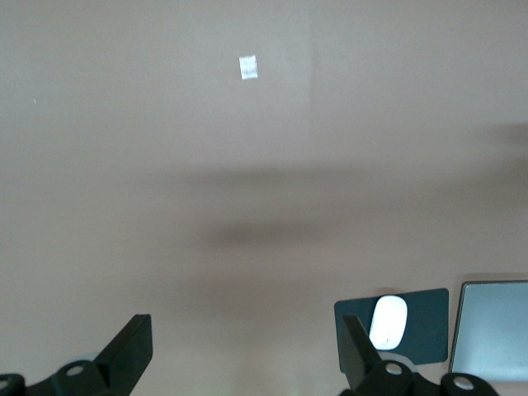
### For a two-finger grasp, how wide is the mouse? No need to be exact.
6 centimeters.

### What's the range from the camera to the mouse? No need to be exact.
57 centimeters.

